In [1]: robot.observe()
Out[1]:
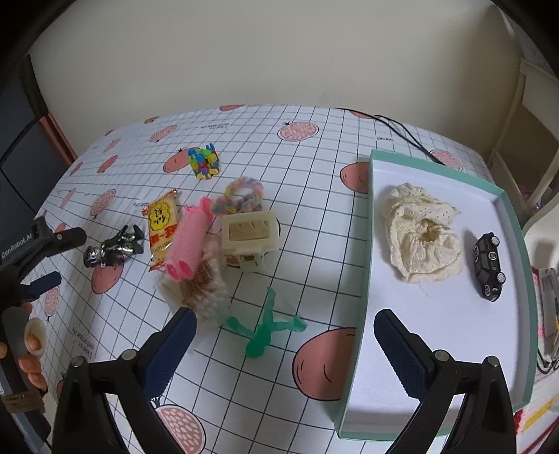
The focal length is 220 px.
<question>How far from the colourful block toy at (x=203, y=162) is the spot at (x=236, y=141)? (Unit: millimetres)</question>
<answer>104</answer>
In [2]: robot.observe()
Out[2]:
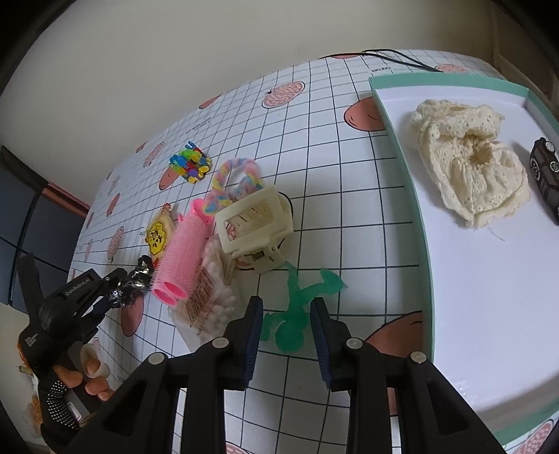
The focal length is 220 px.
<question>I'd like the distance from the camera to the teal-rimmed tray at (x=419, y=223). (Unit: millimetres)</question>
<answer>97</answer>
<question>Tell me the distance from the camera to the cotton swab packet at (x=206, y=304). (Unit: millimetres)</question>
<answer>121</answer>
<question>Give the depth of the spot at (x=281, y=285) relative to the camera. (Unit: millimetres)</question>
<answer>146</answer>
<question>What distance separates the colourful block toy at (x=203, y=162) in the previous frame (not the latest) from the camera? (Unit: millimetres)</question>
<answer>245</answer>
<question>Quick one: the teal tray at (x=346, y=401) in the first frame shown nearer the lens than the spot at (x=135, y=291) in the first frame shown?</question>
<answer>yes</answer>
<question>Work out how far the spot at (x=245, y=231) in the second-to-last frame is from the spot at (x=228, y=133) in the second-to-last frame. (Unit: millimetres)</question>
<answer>249</answer>
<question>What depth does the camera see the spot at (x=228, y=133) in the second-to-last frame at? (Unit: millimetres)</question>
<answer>338</answer>
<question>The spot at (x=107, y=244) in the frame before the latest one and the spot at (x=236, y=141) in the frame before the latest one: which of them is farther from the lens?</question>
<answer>spot at (x=236, y=141) in the frame before the latest one</answer>
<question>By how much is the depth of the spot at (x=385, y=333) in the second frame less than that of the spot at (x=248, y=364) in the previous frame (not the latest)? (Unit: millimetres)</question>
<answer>48</answer>
